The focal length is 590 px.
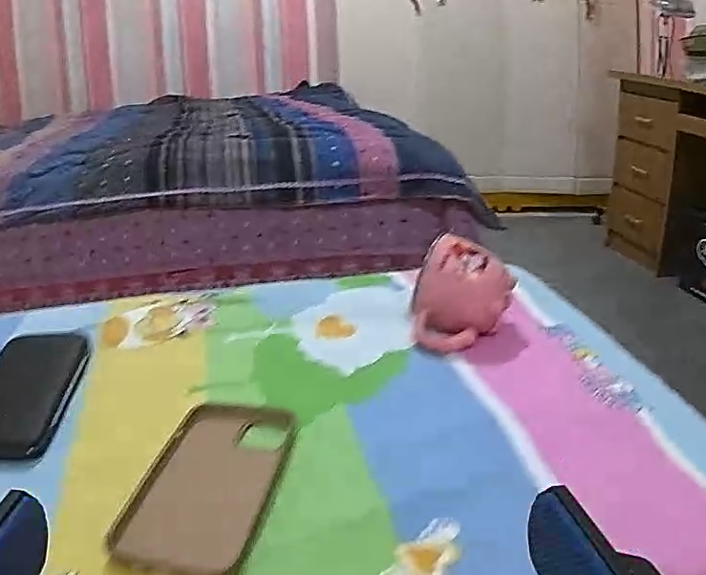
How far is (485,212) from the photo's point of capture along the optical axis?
1.258 metres

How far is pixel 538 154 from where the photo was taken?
2.764 meters

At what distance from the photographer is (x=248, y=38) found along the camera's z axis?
113.61 inches

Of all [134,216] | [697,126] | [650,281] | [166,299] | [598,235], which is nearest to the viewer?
[166,299]

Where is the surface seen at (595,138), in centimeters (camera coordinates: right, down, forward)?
(124.4, -76.5, 277.3)

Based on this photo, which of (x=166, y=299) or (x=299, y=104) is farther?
(x=299, y=104)

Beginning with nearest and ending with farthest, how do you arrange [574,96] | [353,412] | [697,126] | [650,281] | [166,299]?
[353,412] → [166,299] → [697,126] → [650,281] → [574,96]

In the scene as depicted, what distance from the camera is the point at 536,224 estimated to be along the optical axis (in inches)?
103.52

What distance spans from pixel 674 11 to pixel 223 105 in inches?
72.41

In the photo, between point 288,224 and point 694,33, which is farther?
point 694,33

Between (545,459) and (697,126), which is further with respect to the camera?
(697,126)

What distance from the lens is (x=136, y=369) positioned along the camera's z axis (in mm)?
445

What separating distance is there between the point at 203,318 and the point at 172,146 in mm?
818

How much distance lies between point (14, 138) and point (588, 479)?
2.201 metres

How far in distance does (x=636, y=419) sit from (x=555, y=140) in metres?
2.629

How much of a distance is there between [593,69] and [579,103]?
0.658ft

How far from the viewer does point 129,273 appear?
1.176 metres

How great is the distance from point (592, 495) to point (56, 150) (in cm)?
148.4

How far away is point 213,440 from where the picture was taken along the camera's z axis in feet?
1.199

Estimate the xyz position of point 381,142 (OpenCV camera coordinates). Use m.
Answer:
(0.066, -0.315, 1.261)

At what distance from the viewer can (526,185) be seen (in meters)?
2.809

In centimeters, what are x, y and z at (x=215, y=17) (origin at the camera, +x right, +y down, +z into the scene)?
(-68.1, -142.3, 281.1)

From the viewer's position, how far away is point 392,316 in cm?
53.5
